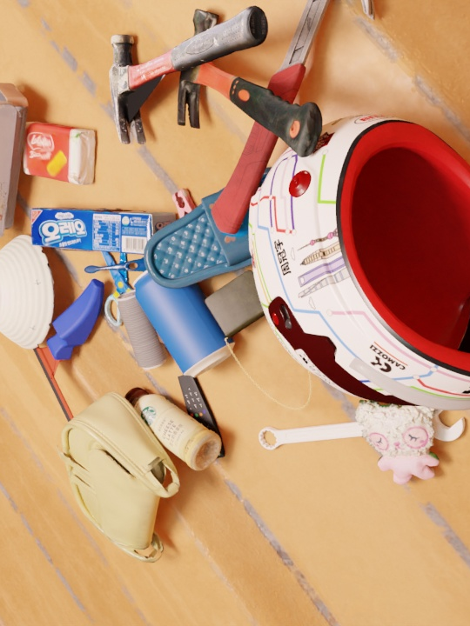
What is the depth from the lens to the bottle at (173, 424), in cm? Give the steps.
Edges: (128, 391), (216, 460)
True size parallel to the image plane ~ 15.5 cm
Apparent size = sqrt((216 - 128)**2 + (460 - 391)**2) = 112 px
Focal length ~ 800 px
Depth = focal length * true size / apparent size = 800 * 15.5 / 112 = 110.7 cm
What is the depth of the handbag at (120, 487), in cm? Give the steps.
Edges: (69, 421), (162, 551)
True size parallel to the image plane ~ 22.8 cm
Apparent size = sqrt((162 - 69)**2 + (551 - 421)**2) = 160 px
Depth = focal length * true size / apparent size = 800 * 22.8 / 160 = 114.0 cm
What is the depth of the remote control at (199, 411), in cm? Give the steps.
Edges: (183, 375), (220, 457)
True size parallel to the image plane ~ 12.5 cm
Apparent size = sqrt((220 - 183)**2 + (457 - 375)**2) = 90 px
Depth = focal length * true size / apparent size = 800 * 12.5 / 90 = 111.1 cm
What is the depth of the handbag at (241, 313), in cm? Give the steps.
Edges: (223, 285), (297, 410)
True size parallel to the image plane ~ 18.0 cm
Apparent size = sqrt((297 - 223)**2 + (410 - 285)**2) = 145 px
Depth = focal length * true size / apparent size = 800 * 18.0 / 145 = 99.3 cm
